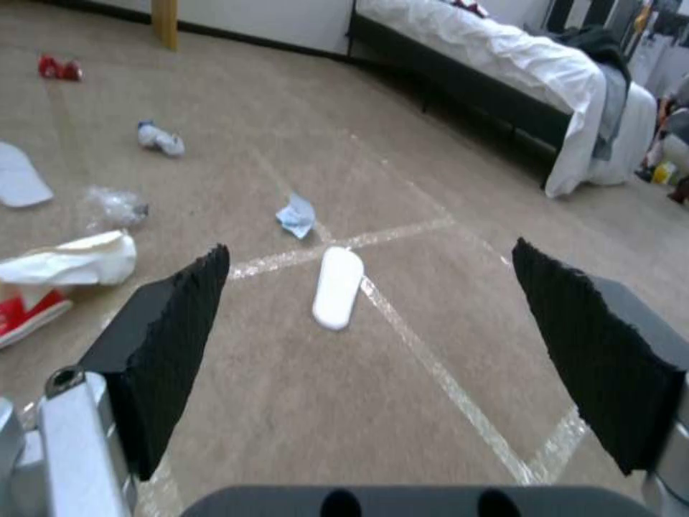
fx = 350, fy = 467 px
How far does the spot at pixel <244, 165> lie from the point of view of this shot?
The spot at pixel <244, 165> lies at roughly 1.204 metres from the camera.

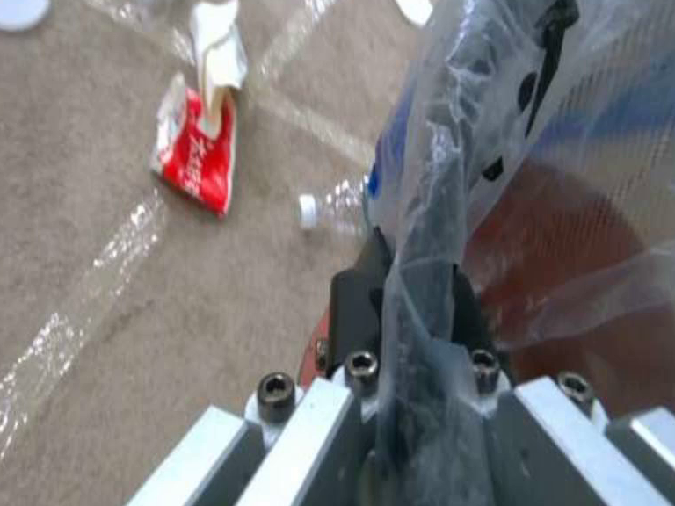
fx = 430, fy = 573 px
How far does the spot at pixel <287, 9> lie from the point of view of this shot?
The spot at pixel <287, 9> lies at roughly 0.811 metres from the camera.

